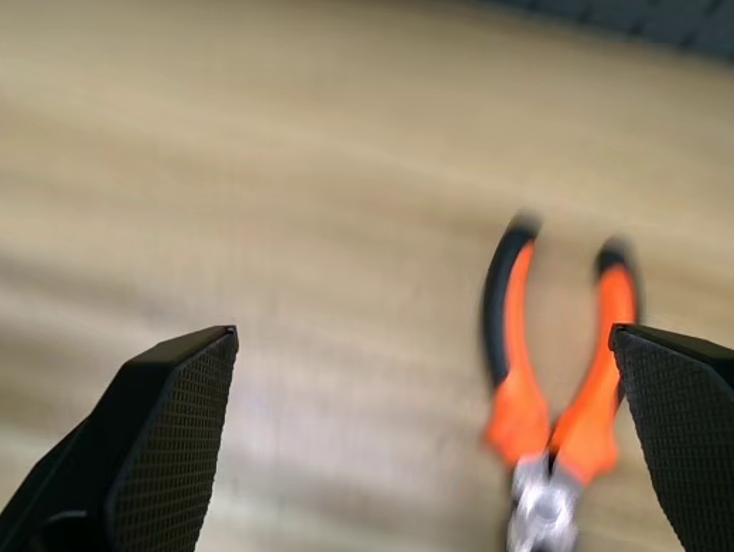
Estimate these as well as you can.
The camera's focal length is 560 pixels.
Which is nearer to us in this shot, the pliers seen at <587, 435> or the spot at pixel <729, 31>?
The pliers seen at <587, 435>.
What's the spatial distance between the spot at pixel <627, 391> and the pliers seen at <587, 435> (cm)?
Approx. 10.7 centimeters.
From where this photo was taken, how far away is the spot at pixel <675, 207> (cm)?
Approx. 24.4 centimeters.
